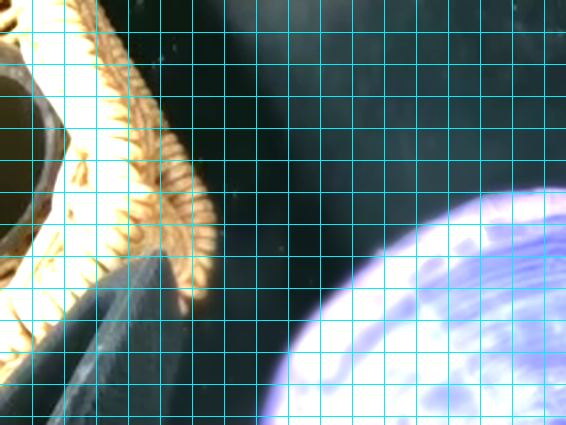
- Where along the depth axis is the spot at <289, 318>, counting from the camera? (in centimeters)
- Approx. 19.7 centimeters
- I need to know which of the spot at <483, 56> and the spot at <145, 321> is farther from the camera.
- The spot at <483, 56>
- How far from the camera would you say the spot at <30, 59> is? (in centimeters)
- Approx. 14.9 centimeters
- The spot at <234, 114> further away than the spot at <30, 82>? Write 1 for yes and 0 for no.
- 1
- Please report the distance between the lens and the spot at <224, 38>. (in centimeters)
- Approx. 21.1 centimeters
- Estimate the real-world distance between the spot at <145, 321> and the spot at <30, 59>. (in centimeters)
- Approx. 6.0 centimeters
